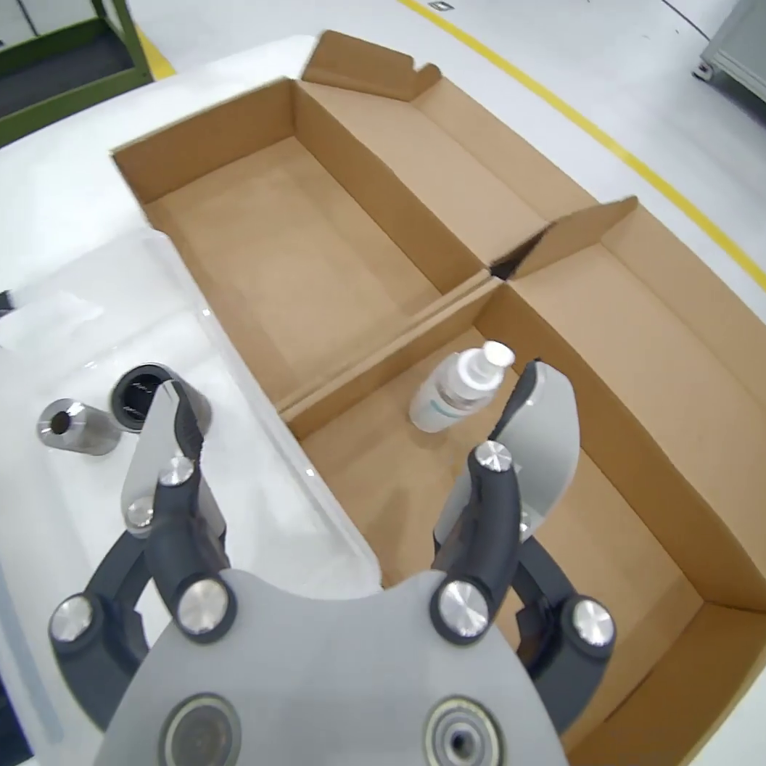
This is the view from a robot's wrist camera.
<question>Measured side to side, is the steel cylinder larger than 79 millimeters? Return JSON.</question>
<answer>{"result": false}</answer>
